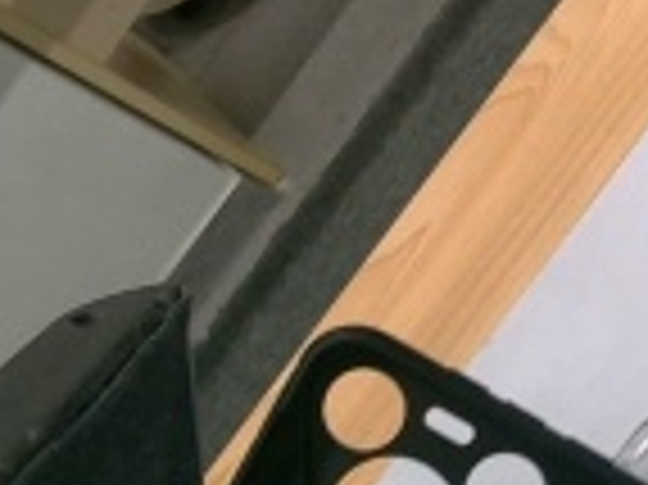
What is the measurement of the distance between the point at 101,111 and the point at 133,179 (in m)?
0.11

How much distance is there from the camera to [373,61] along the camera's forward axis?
58.74 inches

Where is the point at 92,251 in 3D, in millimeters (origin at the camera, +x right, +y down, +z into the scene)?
(-310, 14, 1428)

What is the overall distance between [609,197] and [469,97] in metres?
1.03

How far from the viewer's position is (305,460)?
20.8 cm

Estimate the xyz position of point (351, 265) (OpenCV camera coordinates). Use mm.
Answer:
(43, 31, 1361)

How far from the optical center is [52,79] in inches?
50.66

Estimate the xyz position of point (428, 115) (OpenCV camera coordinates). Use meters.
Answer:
(0.149, -0.176, 1.366)

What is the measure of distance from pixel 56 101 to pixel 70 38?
83 millimetres

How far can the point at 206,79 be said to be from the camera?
5.901 ft

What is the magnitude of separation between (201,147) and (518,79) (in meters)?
1.06

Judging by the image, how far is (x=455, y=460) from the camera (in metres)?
0.21

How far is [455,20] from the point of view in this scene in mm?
1402

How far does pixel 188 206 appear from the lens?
4.802 feet

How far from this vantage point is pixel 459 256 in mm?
380

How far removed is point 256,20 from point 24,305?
2.148 feet

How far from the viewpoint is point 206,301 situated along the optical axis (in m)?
1.50
